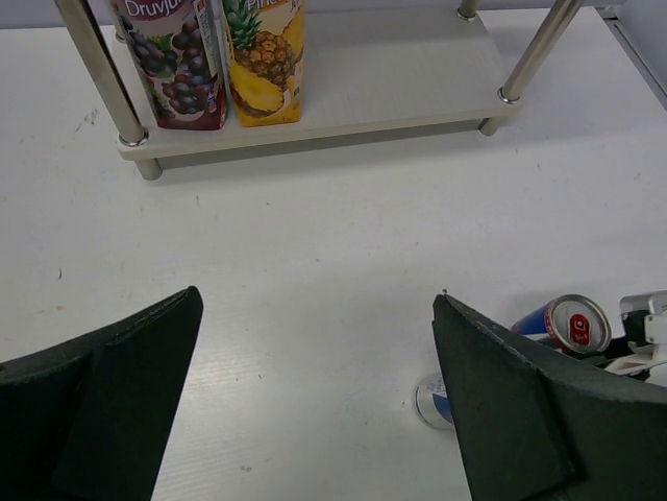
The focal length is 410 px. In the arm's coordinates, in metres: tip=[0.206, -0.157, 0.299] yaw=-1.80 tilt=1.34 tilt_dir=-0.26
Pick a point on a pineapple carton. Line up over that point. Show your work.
Pineapple carton: pixel (265, 30)
Spot straight below the gripper: (286, 395)
Offset right in the image ~ -0.042 m
Offset up in the image ~ 0.272 m
Image right, in the arm's axes = (cos(yaw), sin(yaw)) = (cos(-1.80), sin(-1.80)) = (-0.227, -0.974)
Image up, in the arm's axes = (-sin(yaw), cos(yaw)) = (0.974, -0.227)
Move = offset right * image right + offset up * image up = -0.042 * (-0.227, -0.974) + 0.272 * (0.974, -0.227) = (0.274, -0.021) m
Goal = tip + move = (0.206, -0.157) + (0.274, -0.021) = (0.480, -0.178) m
Distance to move = sqrt(0.274**2 + (-0.021)**2) = 0.275 m
Lined up already (within 0.02 m)? 0.275 >= 0.02, so no
